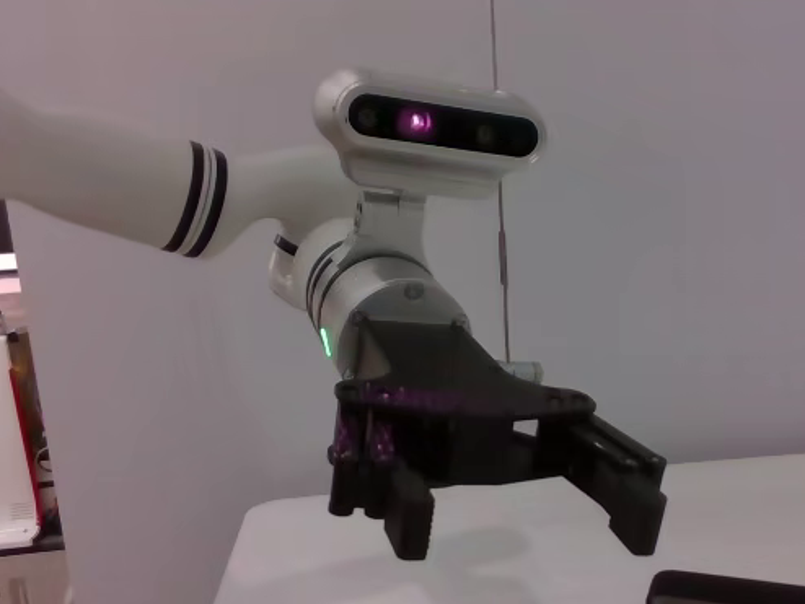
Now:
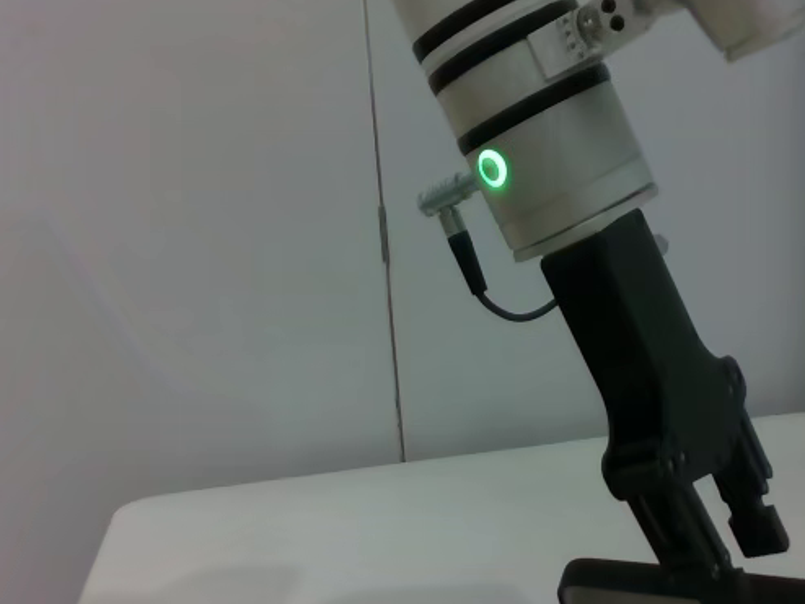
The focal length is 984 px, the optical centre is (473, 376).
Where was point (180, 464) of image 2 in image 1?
[304, 470]
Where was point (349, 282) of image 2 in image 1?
[468, 303]
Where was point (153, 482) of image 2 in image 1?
[279, 485]
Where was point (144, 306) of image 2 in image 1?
[277, 321]
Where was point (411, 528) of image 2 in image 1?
[521, 543]
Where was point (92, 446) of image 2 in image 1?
[225, 449]
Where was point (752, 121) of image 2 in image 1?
out of view
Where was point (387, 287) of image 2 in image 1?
[503, 308]
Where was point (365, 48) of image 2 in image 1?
[493, 81]
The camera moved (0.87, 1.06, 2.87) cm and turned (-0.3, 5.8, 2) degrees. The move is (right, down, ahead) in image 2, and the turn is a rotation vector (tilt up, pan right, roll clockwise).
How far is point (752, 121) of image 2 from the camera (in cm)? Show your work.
In image 1: out of view, so can't triangulate
Depth ≈ 78.8 cm
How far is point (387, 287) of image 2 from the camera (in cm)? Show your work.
In image 1: (503, 308)
Lens distortion: small
With the camera's turn undone = (503, 308) rotated by (0.3, -5.8, -2) degrees = (401, 303)
Shift in y = 303 - 287 = 16 px
Pixels from centre = 303 - 376 = -73 px
Depth = (focal length · move down - pixels from centre · move ahead) / shift = (984 · 1.06 - (-73) · 2.87) / 16 = (1043.04 - (-209.51)) / 16 = 1252.55 / 16 = 78.3 cm
